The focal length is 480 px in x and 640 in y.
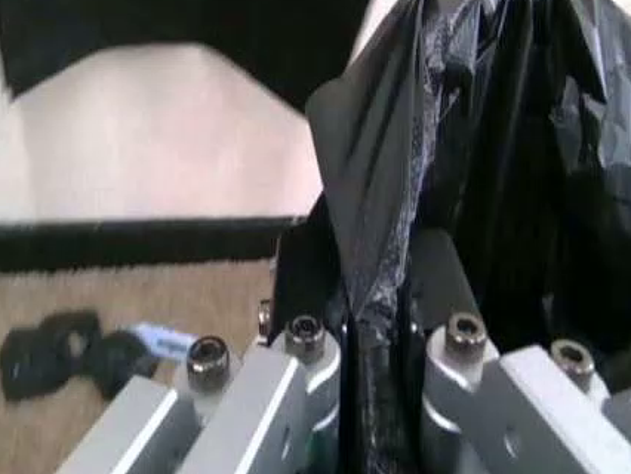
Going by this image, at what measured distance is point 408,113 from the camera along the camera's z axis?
11.0 cm

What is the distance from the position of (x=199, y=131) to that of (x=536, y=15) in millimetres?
389

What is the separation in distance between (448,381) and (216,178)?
468 mm

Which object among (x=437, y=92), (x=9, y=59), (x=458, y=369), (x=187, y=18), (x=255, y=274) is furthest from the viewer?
(x=255, y=274)

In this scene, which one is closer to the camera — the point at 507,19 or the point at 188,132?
the point at 507,19

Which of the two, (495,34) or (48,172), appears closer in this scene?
(495,34)

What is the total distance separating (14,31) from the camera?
295 millimetres

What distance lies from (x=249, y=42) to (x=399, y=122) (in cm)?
33.2

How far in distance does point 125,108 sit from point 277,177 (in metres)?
0.18

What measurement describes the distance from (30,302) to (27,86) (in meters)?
0.22

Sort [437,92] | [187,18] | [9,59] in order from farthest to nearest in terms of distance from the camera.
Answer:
[187,18] → [9,59] → [437,92]

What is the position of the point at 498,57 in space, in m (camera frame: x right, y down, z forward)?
(0.054, -0.040, 0.139)

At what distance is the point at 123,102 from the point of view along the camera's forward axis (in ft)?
1.42

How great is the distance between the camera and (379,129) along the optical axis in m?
0.11

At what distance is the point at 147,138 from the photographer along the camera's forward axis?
46.4 centimetres

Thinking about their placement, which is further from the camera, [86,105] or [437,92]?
[86,105]

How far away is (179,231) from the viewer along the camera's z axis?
544 mm

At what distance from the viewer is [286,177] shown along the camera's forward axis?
56.5 centimetres

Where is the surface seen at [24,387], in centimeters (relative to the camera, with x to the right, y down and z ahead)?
(-26.3, 10.2, 43.2)

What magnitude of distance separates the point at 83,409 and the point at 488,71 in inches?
17.02

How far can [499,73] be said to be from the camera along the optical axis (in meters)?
0.14

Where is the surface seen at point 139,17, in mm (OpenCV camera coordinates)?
(-140, -132, 377)

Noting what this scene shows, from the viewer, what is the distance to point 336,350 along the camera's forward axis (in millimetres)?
91
